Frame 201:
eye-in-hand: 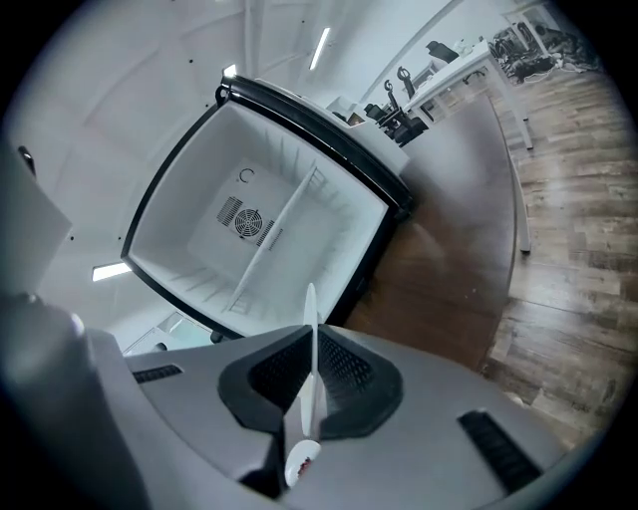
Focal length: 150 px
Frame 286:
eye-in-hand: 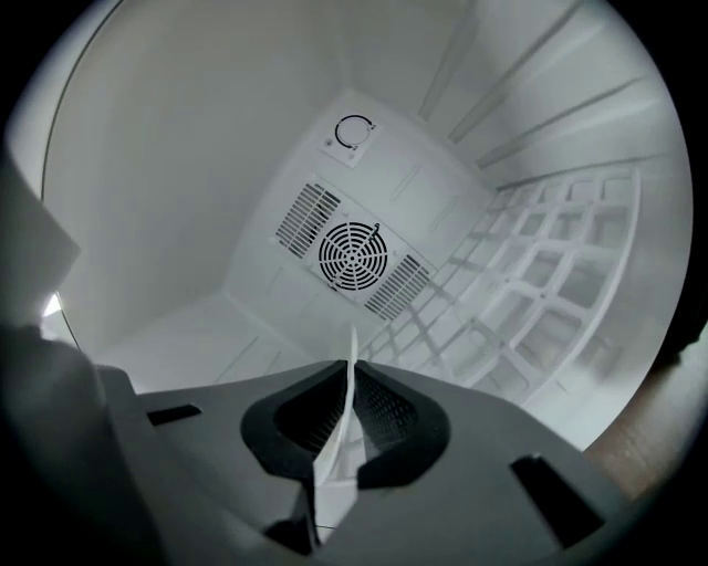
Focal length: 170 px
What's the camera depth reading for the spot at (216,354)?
16.0 centimetres
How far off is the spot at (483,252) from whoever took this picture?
18.1 centimetres
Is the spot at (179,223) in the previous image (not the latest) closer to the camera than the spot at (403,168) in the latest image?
nope
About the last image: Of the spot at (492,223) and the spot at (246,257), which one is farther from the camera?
the spot at (246,257)
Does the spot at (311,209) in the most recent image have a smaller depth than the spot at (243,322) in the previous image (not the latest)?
yep
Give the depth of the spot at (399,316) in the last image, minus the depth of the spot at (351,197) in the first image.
-12.5 centimetres
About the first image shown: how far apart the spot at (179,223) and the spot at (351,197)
45.3 centimetres
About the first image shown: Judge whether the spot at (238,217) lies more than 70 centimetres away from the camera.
nope
